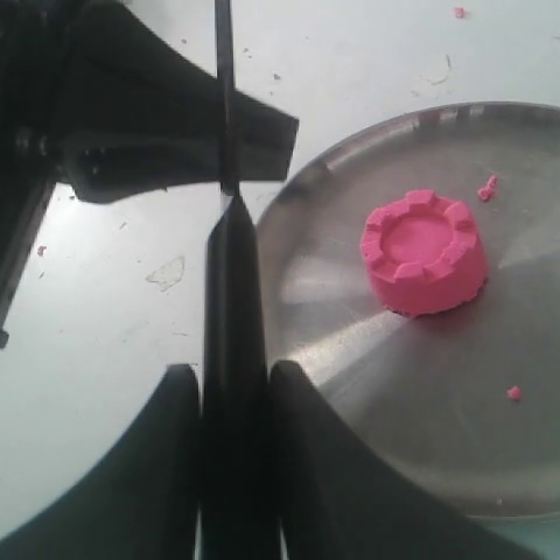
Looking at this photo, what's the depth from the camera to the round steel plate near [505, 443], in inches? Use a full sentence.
The camera is separated from the round steel plate near [505, 443] by 11.1 inches.
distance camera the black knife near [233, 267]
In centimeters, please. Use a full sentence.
In camera coordinates, the black knife near [233, 267] has a depth of 11.9 centimeters.
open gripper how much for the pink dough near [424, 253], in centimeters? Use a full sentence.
The breadth of the pink dough near [424, 253] is about 6.3 centimeters.
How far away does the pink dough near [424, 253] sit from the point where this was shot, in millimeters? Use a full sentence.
Along the camera's viewing axis, the pink dough near [424, 253] is 327 millimeters out.
